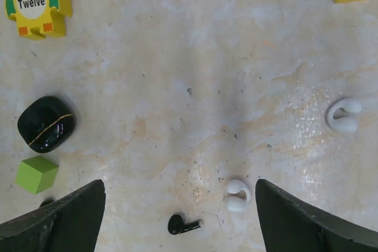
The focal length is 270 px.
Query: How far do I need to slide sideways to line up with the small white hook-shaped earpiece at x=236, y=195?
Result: 49 millimeters right
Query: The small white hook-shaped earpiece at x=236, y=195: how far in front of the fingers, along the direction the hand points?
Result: 43 millimeters
